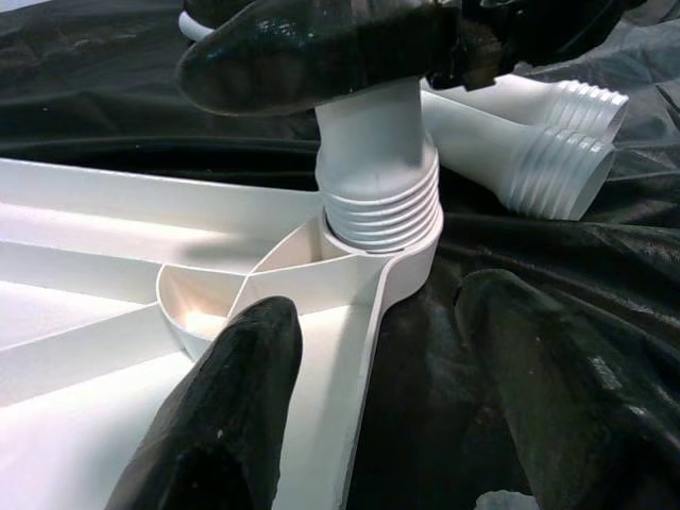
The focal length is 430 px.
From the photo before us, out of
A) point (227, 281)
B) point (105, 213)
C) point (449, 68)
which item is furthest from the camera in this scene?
point (105, 213)

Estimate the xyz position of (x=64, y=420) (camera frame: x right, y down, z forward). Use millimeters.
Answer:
(-104, 61, 160)

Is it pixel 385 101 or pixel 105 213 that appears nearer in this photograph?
pixel 385 101

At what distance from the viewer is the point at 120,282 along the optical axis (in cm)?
19.1

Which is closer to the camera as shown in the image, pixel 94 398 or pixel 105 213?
pixel 94 398

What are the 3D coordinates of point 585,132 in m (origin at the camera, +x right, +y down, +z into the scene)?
(0.121, -0.062, 0.215)

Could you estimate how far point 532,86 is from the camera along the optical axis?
237 millimetres

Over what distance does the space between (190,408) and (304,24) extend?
8.5 centimetres

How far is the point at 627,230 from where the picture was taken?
0.707 feet

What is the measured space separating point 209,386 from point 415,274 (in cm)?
13.5

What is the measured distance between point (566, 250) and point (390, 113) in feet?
0.431

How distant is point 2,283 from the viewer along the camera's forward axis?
204 millimetres

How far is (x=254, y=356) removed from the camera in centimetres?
7.2

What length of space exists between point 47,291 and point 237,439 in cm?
18.8

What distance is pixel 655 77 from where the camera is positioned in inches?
14.18

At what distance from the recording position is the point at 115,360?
0.561 ft

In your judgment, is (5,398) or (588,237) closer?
(5,398)

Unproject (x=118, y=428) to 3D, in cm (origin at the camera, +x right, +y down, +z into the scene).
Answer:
(-8.3, 6.3, 15.7)

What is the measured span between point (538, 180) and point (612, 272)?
5.8cm

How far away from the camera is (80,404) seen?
0.539 ft

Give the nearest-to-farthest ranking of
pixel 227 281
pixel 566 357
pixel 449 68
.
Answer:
1. pixel 566 357
2. pixel 449 68
3. pixel 227 281

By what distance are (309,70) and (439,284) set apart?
131mm

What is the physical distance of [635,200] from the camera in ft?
0.805
